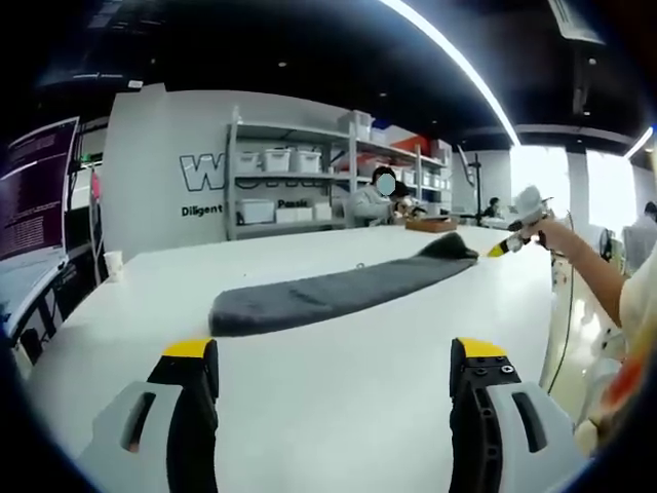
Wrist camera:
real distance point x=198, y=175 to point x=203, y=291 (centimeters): 242.3
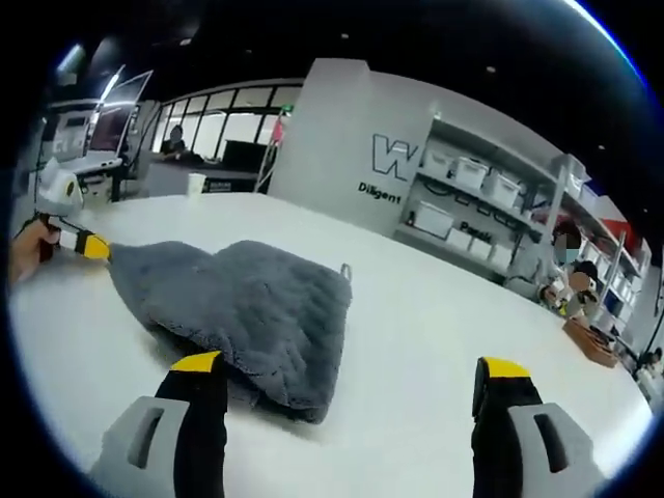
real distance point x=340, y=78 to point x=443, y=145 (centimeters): 158.3
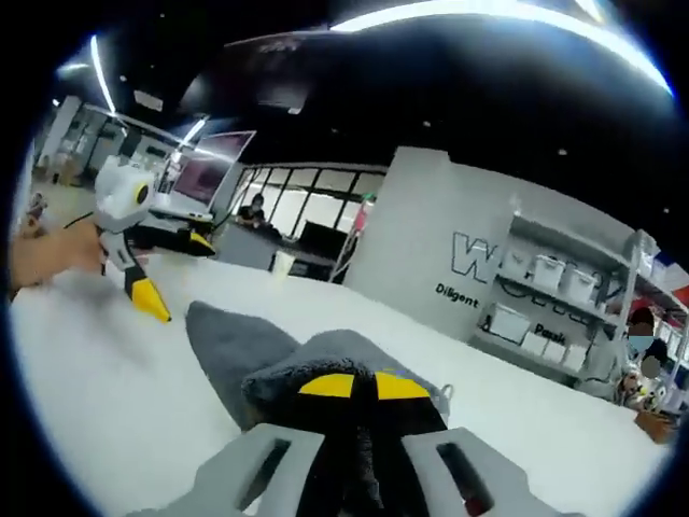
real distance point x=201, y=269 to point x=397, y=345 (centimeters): 53.9
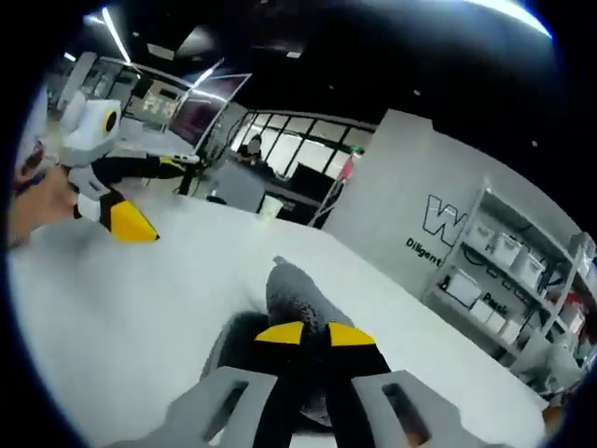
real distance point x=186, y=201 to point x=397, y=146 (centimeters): 278.9
